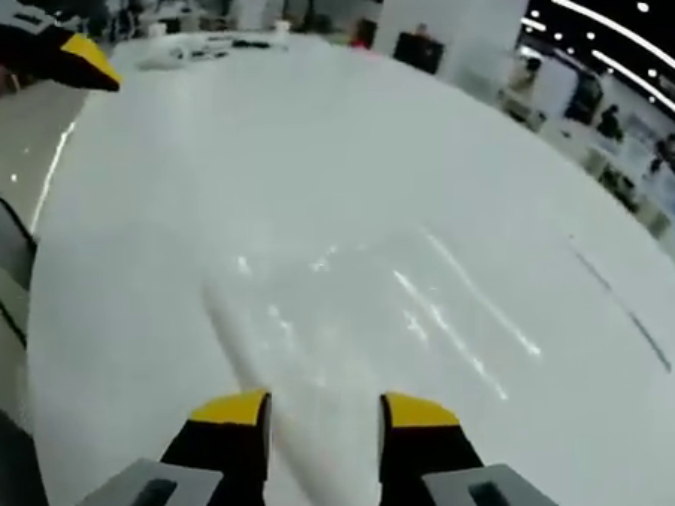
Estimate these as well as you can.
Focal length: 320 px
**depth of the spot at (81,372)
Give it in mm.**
133mm

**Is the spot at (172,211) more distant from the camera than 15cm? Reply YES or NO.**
YES

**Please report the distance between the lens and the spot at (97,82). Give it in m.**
0.122m

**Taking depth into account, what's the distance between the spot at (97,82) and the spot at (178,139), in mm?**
229mm

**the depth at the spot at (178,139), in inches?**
13.3in

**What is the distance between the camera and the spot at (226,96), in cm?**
47.7cm

